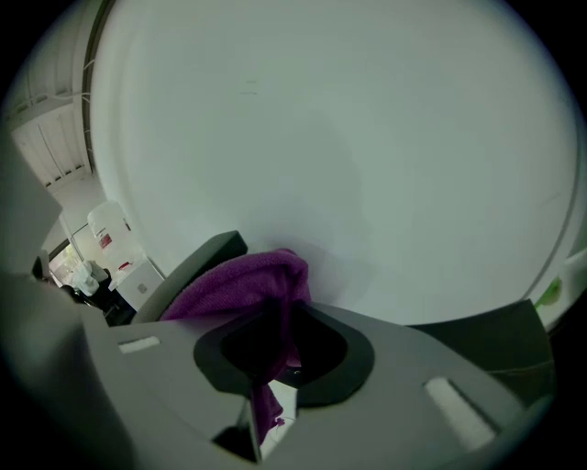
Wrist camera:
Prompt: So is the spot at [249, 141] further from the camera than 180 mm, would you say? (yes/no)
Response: No.

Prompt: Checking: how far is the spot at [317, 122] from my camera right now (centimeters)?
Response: 7.4 cm.

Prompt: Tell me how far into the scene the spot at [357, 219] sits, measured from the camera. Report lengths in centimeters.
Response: 9.9 cm.

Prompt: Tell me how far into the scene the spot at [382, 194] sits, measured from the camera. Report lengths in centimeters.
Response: 8.3 cm.

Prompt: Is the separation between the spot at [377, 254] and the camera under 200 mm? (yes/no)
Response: Yes.

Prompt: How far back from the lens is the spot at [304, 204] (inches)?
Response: 4.3 in.

